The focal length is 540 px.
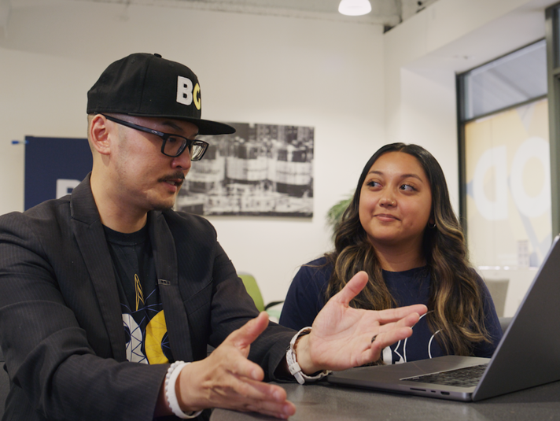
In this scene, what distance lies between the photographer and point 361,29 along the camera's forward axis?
6.04m

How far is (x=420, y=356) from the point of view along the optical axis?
1.58 meters

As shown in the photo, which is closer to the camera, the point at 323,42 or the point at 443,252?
the point at 443,252

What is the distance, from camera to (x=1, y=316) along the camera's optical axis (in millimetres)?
1093

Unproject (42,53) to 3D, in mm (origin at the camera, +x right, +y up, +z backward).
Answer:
(-2327, 1531, -5293)

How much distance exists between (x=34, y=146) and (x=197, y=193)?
1.61 metres

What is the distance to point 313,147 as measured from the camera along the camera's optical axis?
583cm

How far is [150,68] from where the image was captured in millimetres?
1395

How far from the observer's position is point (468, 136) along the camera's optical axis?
19.5 feet

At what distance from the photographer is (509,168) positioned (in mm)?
5281

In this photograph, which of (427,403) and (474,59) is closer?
(427,403)

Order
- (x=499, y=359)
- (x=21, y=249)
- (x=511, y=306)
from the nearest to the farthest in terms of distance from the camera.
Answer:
(x=499, y=359)
(x=21, y=249)
(x=511, y=306)

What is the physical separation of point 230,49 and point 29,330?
16.6 feet

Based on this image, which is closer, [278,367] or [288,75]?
[278,367]

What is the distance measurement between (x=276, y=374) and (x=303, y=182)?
4620 millimetres

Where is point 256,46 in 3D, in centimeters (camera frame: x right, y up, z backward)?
(-25, 176, -578)

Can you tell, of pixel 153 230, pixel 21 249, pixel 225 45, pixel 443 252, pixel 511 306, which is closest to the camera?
pixel 21 249

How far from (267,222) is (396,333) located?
4.73 metres

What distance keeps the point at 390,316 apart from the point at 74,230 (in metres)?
0.78

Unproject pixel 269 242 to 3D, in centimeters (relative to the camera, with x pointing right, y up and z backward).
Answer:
(-11, -34, -567)

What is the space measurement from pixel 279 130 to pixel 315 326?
4.77 m

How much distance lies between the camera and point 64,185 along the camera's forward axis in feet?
16.9

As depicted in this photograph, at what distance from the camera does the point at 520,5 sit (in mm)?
4324
